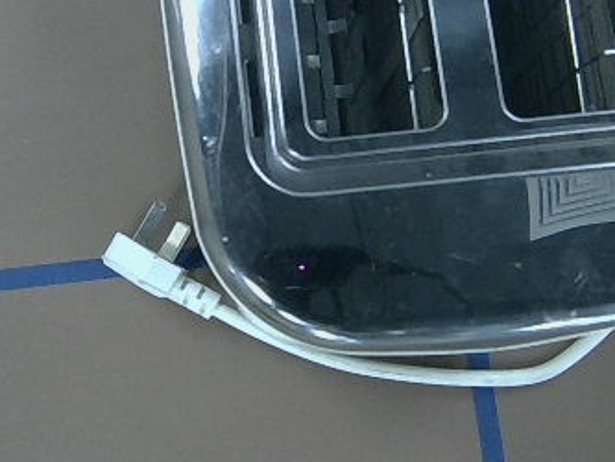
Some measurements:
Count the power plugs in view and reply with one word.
One
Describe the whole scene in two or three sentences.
A shiny metal toaster with open slots on top sits on a brownish-grey surface, partly cut off by the edge of the photo. A white power cord curves along its lower edge and ends in a plug on the left. Strips of blue tape mark the surface.
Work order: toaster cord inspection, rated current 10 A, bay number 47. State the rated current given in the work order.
10 A
What depth does the camera see the chrome toaster seen at column 447, row 54 at (mm)? Leave out the unit.
228
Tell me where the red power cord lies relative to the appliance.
The cord is white, not red; it runs along the appliance's lower edge.
